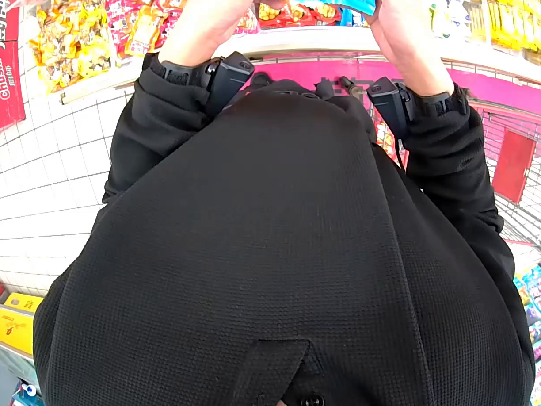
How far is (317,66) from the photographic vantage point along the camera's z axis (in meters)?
1.22

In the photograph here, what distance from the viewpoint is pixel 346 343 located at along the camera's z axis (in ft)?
0.40

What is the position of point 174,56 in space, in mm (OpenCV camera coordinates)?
(-85, -127, 202)

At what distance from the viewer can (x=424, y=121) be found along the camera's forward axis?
23.9cm

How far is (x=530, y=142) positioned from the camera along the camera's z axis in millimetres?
654

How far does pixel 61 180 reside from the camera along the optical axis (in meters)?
1.47

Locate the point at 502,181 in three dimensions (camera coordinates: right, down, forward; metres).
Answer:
(0.924, -0.087, 0.787)

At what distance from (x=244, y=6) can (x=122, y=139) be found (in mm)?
175

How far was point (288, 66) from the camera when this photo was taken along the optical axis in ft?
3.92

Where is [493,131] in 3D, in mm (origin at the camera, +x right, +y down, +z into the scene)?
(907, -296, 802)

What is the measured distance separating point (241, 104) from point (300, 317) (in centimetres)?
24.8

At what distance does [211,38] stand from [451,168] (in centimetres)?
26.6

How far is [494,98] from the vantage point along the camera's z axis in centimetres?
122.7

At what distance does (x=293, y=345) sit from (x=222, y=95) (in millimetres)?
227

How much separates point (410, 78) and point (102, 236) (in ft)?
0.97

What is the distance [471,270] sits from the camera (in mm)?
168

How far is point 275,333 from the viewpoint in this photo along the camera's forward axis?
0.13 metres

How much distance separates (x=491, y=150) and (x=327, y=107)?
99.9 centimetres
